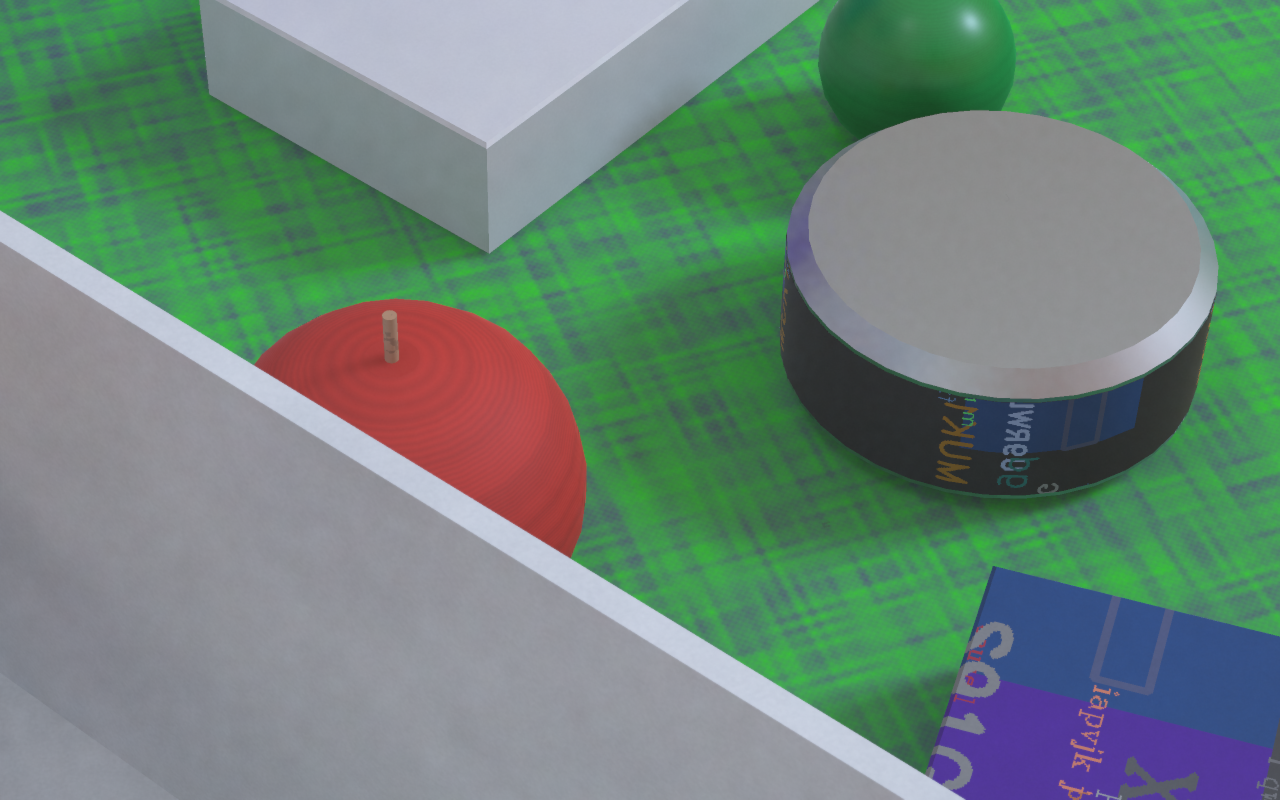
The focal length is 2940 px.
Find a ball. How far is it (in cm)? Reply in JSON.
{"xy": [914, 60], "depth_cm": 61.7}
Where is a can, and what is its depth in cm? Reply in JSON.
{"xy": [996, 303], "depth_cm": 56.2}
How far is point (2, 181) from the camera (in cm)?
63.7
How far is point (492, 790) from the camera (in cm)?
43.8
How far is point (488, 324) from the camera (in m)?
0.526
